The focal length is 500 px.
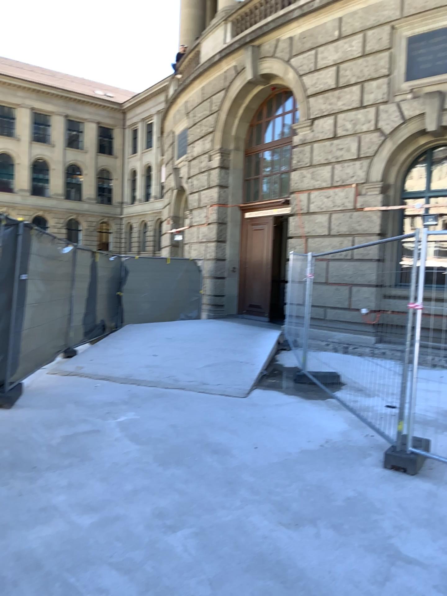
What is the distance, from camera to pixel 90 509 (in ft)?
9.98

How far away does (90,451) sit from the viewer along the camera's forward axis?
402 cm

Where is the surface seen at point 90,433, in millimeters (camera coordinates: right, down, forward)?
(-1209, 1237, 4480)

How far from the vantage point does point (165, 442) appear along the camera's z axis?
434 centimetres

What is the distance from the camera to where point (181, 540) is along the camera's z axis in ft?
9.04

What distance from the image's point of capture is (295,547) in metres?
2.75

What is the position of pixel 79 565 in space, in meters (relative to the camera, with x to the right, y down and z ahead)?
(-0.72, 1.34, 2.47)

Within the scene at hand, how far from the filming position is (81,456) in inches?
154

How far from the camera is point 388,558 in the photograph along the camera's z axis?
2697mm

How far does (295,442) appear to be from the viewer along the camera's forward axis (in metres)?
4.56

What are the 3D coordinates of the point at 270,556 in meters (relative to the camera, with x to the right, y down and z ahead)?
(0.24, 1.39, 2.64)

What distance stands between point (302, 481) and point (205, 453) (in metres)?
0.87

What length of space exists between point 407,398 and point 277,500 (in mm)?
1505

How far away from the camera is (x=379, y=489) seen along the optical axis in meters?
3.63
